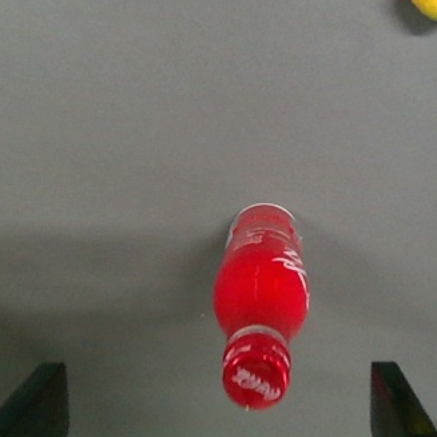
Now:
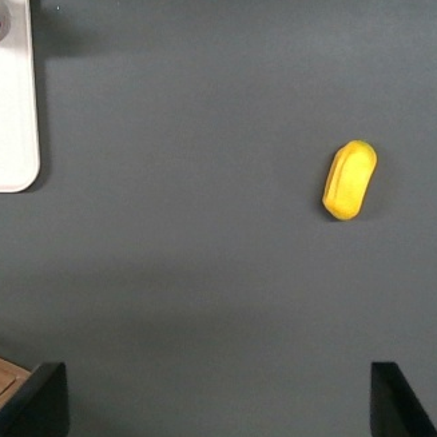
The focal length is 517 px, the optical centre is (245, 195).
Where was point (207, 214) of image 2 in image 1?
[212, 7]
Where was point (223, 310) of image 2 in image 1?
[226, 173]
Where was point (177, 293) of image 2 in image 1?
[153, 139]
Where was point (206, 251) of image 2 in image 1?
[205, 72]
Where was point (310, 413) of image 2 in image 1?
[347, 344]
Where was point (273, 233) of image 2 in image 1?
[318, 47]
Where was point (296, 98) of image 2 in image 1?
out of view
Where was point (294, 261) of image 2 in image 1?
[348, 98]
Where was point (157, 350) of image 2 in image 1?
[115, 232]
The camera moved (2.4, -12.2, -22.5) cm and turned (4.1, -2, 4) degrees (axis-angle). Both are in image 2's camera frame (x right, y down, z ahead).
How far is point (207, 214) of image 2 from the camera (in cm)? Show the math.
Match in image 1: (212, 7)
Lens distortion: small
With the camera's turn undone = (212, 7) rotated by (-4.1, 2, -4) degrees = (219, 50)
Shift in y = 50 - 214 = -164 px
Pixels from centre = 50 - 195 = -145 px
Depth = (focal length × move down - pixels from centre × move ahead) / shift = (517 × (-12.2) - (-145) × (-22.5)) / (-164) = (-6307.4 - 3262.5) / (-164) = -9569.9 / (-164) = 58.4 cm
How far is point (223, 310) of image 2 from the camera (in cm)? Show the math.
Match in image 1: (226, 173)
Lens distortion: small
With the camera's turn undone = (226, 173) rotated by (-4.1, 2, -4) degrees = (244, 211)
Shift in y = 211 - 310 = -99 px
Pixels from centre = 211 - 195 = 16 px
Depth = (focal length × move down - pixels from centre × move ahead) / shift = (517 × (-12.2) - 16 × (-22.5)) / (-99) = (-6307.4 - (-360)) / (-99) = -5947.4 / (-99) = 60.1 cm
